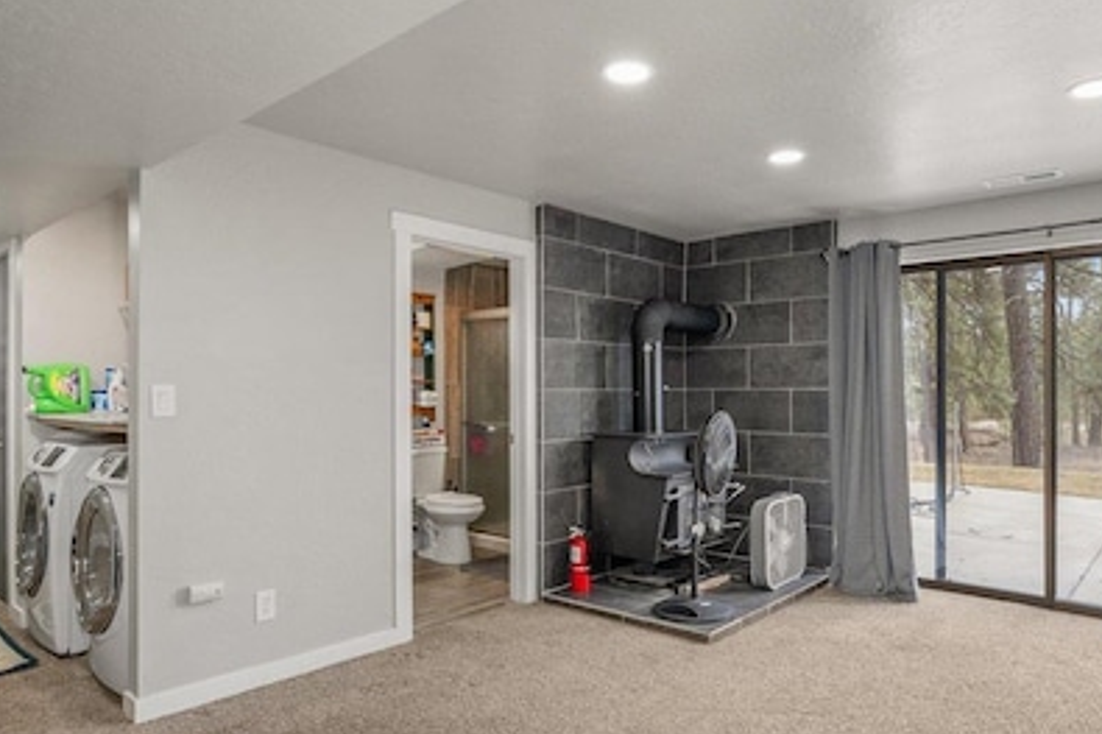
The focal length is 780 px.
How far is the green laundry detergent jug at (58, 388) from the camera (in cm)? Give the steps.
Opposite edges: (25, 388), (91, 388)
Physical size ~ 33.1 cm
Apparent size = 91 - 25 = 66 px
Distance from the camera = focal length * physical size / apparent size = 780 * 33.1 / 66 = 391.2 cm
